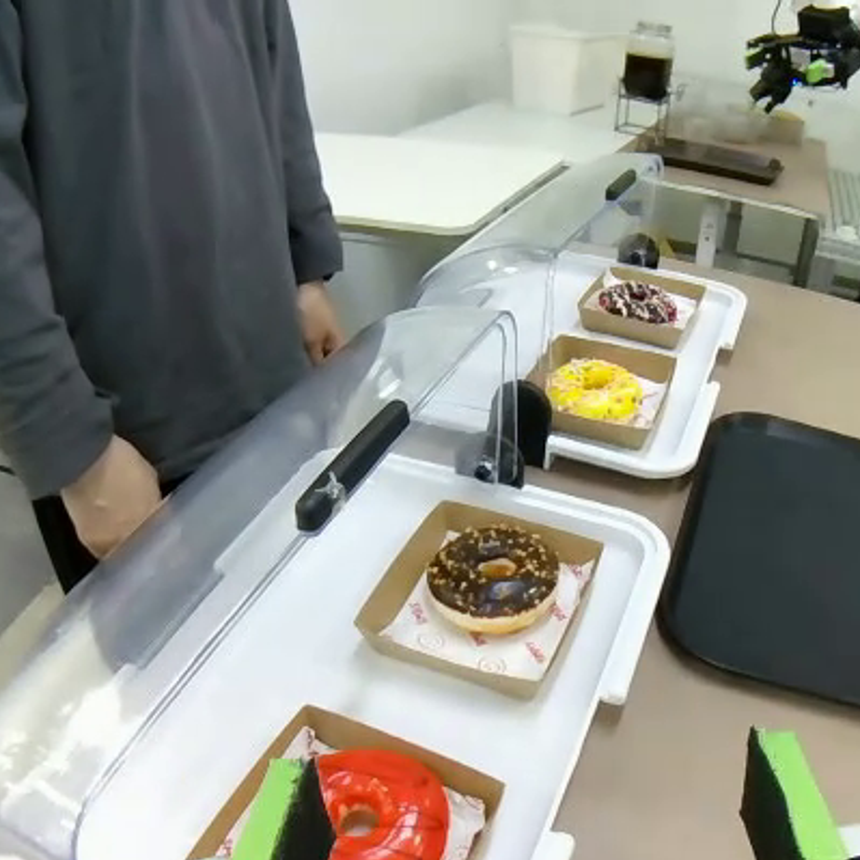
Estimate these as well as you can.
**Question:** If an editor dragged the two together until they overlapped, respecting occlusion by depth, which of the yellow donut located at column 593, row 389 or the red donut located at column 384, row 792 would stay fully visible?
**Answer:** The red donut

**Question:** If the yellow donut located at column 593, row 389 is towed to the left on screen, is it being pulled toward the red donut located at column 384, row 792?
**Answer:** Yes

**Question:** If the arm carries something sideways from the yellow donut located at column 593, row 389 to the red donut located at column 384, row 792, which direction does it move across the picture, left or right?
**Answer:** Left

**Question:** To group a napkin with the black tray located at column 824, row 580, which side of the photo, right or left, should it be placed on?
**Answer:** Right

